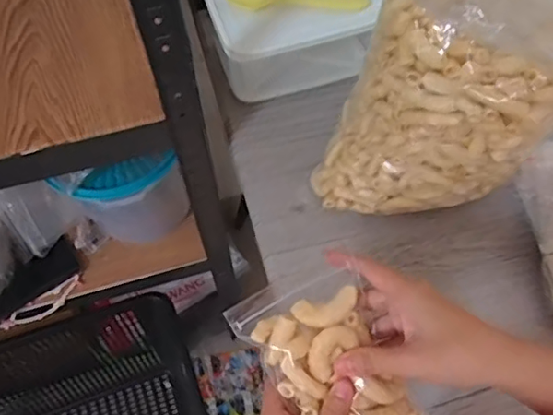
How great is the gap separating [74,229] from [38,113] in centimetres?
35.2

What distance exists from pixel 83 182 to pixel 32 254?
15.4 centimetres

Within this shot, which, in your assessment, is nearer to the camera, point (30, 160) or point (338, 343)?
point (338, 343)

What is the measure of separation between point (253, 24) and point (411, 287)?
36.5 cm

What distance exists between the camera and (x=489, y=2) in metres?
0.484

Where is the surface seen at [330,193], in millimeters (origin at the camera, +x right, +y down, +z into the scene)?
(58, -15, 584)

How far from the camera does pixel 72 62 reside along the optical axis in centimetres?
58.8

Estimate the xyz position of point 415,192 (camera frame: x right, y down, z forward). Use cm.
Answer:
(13.2, -1.5, 51.8)

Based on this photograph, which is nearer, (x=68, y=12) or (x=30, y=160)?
(x=30, y=160)

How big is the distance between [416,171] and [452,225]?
0.131m

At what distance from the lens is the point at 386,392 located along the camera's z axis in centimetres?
38.2

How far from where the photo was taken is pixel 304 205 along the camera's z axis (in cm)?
60.1

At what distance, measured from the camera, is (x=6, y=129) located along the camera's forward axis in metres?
0.544

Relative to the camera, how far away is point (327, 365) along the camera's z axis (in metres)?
0.376

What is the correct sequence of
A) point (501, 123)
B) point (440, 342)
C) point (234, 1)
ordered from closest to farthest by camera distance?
point (440, 342) → point (501, 123) → point (234, 1)

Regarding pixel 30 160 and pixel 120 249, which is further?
pixel 120 249

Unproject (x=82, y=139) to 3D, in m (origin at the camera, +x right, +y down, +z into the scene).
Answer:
(-0.189, -0.066, 0.534)

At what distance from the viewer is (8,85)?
0.575 metres

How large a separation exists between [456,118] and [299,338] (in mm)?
206

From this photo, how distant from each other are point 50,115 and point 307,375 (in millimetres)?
367

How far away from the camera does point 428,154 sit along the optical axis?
465 mm

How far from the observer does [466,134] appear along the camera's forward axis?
0.426 m

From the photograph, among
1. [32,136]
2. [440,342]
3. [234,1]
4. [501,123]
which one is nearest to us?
[440,342]
